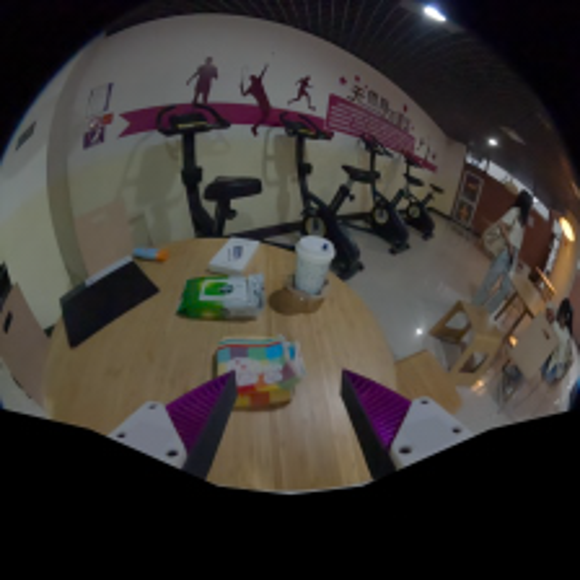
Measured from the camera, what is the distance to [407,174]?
243.9 cm

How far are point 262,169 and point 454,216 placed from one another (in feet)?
22.33

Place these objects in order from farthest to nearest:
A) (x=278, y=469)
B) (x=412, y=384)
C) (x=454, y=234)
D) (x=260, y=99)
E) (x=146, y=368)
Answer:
(x=454, y=234) → (x=260, y=99) → (x=412, y=384) → (x=146, y=368) → (x=278, y=469)

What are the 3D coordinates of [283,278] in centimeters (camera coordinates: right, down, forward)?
(-2.0, -3.1, 65.8)

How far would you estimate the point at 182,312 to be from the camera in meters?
0.49

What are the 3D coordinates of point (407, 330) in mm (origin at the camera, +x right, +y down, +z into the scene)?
(1032, 360, 1782)

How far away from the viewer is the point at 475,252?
391.0 cm

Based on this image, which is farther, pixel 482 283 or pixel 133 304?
pixel 482 283

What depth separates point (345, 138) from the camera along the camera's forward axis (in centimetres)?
248.6

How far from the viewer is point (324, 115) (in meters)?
2.09

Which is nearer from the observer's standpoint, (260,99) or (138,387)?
(138,387)

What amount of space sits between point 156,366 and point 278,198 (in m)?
2.40

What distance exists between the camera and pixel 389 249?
9.595 feet

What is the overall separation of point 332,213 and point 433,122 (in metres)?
5.02

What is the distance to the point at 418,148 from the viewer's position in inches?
145.84

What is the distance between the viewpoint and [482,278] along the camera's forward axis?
2.92 m

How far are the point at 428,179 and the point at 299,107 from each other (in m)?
4.75

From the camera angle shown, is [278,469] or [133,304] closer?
[278,469]

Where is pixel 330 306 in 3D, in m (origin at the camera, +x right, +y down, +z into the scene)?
(0.103, 0.046, 0.584)

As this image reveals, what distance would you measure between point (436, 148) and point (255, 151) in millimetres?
5488

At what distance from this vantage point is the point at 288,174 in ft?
7.71

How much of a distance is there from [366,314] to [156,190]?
6.251 feet

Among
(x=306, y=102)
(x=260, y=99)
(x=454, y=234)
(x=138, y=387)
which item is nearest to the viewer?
(x=138, y=387)
